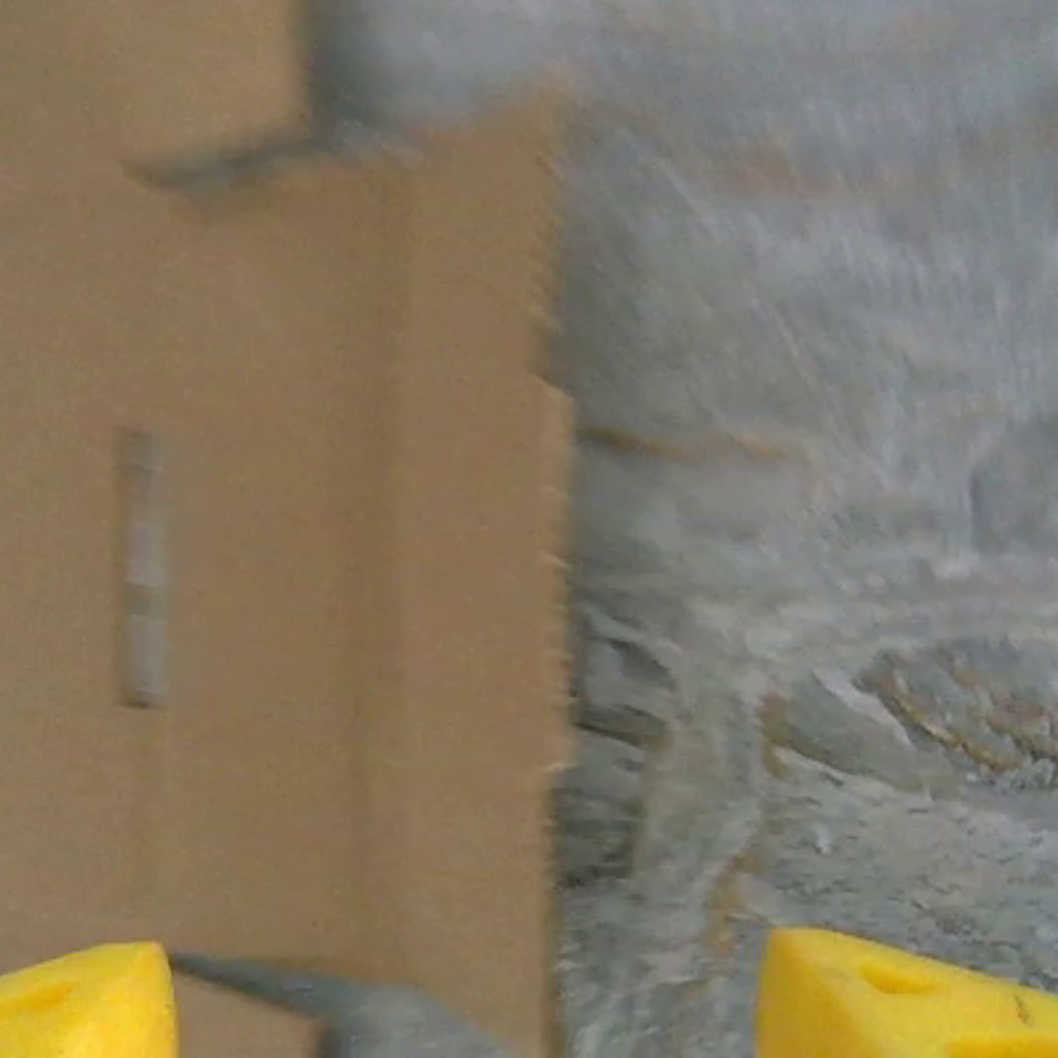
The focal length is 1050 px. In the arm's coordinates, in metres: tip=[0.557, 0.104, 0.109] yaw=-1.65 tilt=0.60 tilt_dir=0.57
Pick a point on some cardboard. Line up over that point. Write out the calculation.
Cardboard: pixel (81, 522)
Where the gripper would land: (671, 810)
Gap right in the picture ≈ -0.125 m
Gap up in the picture ≈ 0.055 m
Picture right, in the arm's axes = (cos(yaw), sin(yaw)) = (cos(-1.65), sin(-1.65)) = (-0.079, -0.997)
Picture up, in the arm's axes = (-sin(yaw), cos(yaw)) = (0.997, -0.079)
Move = gap right × picture right + gap up × picture up = -0.125 × (-0.079, -0.997) + 0.055 × (0.997, -0.079) = (0.065, 0.120) m
New position = tip + move = (0.557, 0.104) + (0.065, 0.120) = (0.622, 0.224) m
Length of the move = √(0.065² + 0.120²) = 0.136 m
Lined up before the move (within 0.02 m)? 0.136 ≥ 0.02, so no
